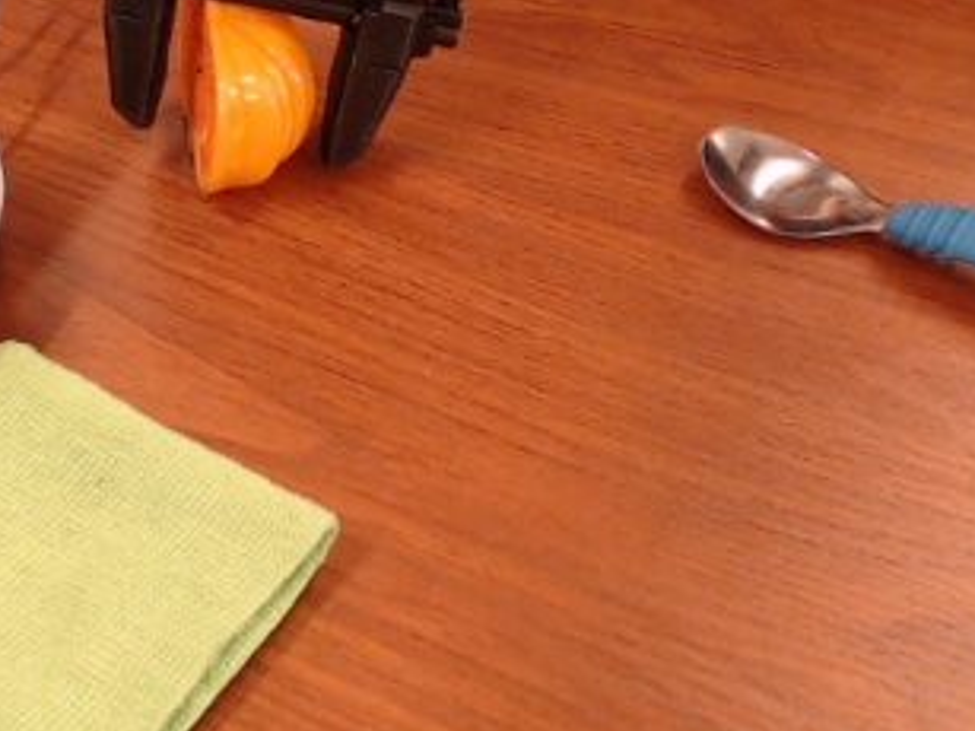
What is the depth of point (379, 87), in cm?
49.4
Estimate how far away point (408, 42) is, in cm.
48.6
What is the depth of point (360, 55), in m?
0.489
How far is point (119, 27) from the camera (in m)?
0.485
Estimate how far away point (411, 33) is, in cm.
48.5
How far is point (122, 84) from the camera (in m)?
0.496
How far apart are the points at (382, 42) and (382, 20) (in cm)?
0.6
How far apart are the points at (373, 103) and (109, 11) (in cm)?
7.1
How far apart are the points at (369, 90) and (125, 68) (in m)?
0.063
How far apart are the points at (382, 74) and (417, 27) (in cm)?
1.6
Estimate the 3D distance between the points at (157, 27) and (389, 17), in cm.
5.8
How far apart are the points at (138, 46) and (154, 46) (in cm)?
0.4
